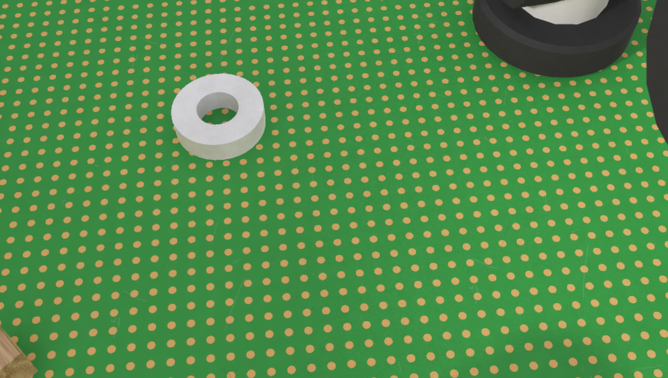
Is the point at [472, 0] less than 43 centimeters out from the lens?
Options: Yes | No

No

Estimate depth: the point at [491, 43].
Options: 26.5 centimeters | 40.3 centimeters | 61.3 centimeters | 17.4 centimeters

61.3 centimeters

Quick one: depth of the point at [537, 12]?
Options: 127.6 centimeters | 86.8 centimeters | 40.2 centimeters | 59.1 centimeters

59.1 centimeters

